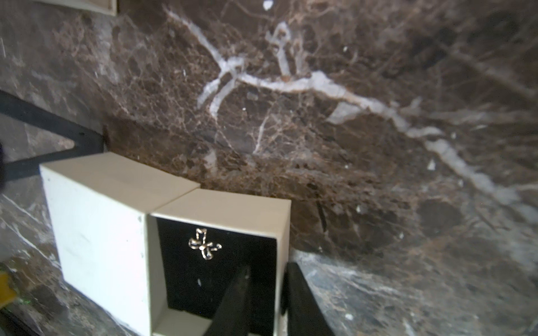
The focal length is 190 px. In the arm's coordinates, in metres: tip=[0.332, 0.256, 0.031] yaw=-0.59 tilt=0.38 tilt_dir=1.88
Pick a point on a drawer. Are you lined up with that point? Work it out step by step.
Drawer: at (224, 208)
Going straight down, the gripper lands at: (269, 274)
Error right in the picture ≈ -0.023 m
Error up in the picture ≈ 0.032 m
Picture right, in the arm's axes = (cos(yaw), sin(yaw)) = (cos(-0.59), sin(-0.59)) = (0.831, -0.556)
Picture up, in the arm's axes = (-sin(yaw), cos(yaw)) = (0.556, 0.831)
Move = error right · picture right + error up · picture up = -0.023 · (0.831, -0.556) + 0.032 · (0.556, 0.831) = (-0.001, 0.039) m
New position = tip + move = (0.332, 0.256) + (-0.001, 0.039) = (0.331, 0.295) m
Length of the move = √((-0.001)² + 0.039²) = 0.039 m
Lined up (within 0.02 m)? 0.039 ≥ 0.02, so no
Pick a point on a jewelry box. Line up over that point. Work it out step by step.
Jewelry box: at (96, 227)
Going straight down, the gripper lands at: (269, 274)
Error right in the picture ≈ -0.088 m
Error up in the picture ≈ 0.020 m
Picture right, in the arm's axes = (cos(yaw), sin(yaw)) = (cos(-0.59), sin(-0.59)) = (0.831, -0.556)
Picture up, in the arm's axes = (-sin(yaw), cos(yaw)) = (0.556, 0.831)
Move = error right · picture right + error up · picture up = -0.088 · (0.831, -0.556) + 0.020 · (0.556, 0.831) = (-0.062, 0.066) m
New position = tip + move = (0.332, 0.256) + (-0.062, 0.066) = (0.270, 0.322) m
Length of the move = √((-0.062)² + 0.066²) = 0.091 m
Already lined up (within 0.02 m)? 0.091 ≥ 0.02, so no
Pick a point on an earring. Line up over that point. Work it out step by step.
Earring: at (205, 246)
Going straight down, the gripper lands at: (269, 274)
Error right in the picture ≈ -0.035 m
Error up in the picture ≈ 0.010 m
Picture right, in the arm's axes = (cos(yaw), sin(yaw)) = (cos(-0.59), sin(-0.59)) = (0.831, -0.556)
Picture up, in the arm's axes = (-sin(yaw), cos(yaw)) = (0.556, 0.831)
Move = error right · picture right + error up · picture up = -0.035 · (0.831, -0.556) + 0.010 · (0.556, 0.831) = (-0.024, 0.028) m
New position = tip + move = (0.332, 0.256) + (-0.024, 0.028) = (0.308, 0.284) m
Length of the move = √((-0.024)² + 0.028²) = 0.037 m
Already lined up (within 0.02 m)? 0.037 ≥ 0.02, so no
